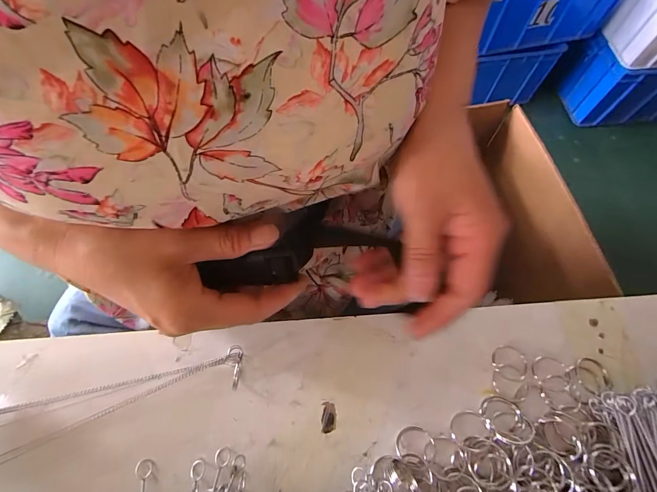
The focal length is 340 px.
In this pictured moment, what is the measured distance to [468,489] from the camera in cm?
20.1

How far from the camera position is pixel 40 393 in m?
0.227

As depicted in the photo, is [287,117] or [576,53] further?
[576,53]

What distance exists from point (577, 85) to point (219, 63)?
159.2 centimetres

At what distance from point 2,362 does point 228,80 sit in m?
0.262

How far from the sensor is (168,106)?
0.127m

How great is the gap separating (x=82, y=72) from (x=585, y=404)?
31.8 cm

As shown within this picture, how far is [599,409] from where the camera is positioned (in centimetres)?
21.5

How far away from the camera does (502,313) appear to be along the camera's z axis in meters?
0.252

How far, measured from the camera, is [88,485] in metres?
0.207

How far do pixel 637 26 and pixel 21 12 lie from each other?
4.939ft

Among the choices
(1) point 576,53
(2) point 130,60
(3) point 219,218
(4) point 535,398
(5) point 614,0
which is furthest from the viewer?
(1) point 576,53

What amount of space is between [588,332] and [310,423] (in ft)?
0.698

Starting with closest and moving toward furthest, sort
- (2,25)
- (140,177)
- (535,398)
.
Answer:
(2,25), (140,177), (535,398)

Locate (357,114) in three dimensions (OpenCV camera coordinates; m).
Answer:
(0.013, -0.058, 0.149)

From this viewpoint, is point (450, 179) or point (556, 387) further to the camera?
point (556, 387)

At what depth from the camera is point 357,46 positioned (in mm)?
135

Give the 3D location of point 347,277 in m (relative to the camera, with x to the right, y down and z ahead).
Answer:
(0.016, 0.026, 0.278)

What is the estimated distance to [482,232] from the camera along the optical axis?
189mm

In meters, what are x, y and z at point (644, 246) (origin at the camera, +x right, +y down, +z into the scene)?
(1.288, 0.001, 1.373)

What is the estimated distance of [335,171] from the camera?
0.171m

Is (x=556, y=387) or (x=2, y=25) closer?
(x=2, y=25)
